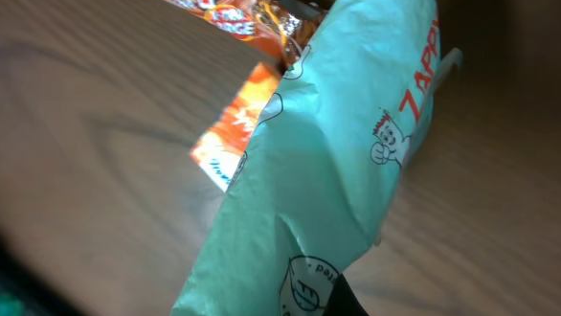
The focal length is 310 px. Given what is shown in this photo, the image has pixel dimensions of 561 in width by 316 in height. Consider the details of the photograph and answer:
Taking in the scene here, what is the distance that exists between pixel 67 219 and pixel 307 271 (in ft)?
0.901

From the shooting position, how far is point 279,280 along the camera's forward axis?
0.064 meters

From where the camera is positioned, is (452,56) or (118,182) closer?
(452,56)

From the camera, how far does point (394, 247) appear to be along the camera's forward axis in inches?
7.25

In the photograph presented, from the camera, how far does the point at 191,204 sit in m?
0.224

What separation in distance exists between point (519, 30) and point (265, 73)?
0.417 feet

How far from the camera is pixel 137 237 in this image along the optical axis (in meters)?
0.245

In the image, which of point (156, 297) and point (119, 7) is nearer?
point (119, 7)

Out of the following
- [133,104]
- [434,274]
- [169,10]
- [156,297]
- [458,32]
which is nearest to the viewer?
[458,32]

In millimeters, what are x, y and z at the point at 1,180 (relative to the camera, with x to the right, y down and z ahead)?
(-252, 20, 283)

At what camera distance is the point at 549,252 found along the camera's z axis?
16.0 centimetres

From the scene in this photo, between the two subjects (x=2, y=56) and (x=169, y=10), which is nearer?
(x=169, y=10)

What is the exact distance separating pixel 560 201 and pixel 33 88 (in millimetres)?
364

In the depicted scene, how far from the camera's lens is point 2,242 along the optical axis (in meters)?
0.297

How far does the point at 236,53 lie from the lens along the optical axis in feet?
0.639

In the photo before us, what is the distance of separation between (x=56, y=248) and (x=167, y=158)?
150 mm

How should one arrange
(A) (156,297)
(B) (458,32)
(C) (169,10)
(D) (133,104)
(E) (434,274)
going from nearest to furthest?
(B) (458,32) < (E) (434,274) < (C) (169,10) < (D) (133,104) < (A) (156,297)

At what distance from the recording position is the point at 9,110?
0.870 feet

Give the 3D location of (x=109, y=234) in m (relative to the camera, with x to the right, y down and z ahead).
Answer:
(-0.139, 0.062, 0.253)

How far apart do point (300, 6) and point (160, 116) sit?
120 millimetres

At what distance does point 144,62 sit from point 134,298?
0.188 meters

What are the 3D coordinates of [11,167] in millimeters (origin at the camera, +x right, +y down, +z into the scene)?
(-238, 8, 276)

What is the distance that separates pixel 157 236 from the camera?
9.38 inches
